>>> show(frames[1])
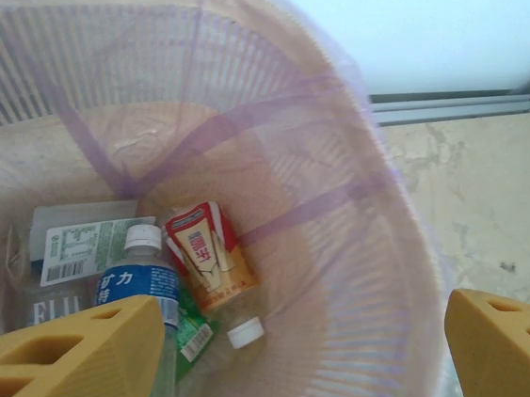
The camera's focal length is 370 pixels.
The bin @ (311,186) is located one hundred thirty-seven millimetres from the end effector's fingertips.
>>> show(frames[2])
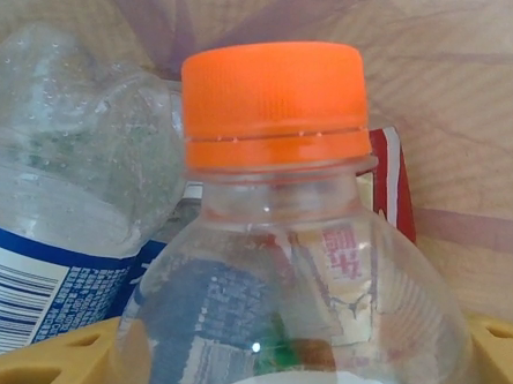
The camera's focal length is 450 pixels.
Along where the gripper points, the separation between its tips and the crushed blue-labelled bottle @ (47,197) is twenty-four millimetres.
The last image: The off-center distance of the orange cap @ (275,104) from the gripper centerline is two millimetres left.
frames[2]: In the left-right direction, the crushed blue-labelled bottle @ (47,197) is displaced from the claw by fifty-eight millimetres left.
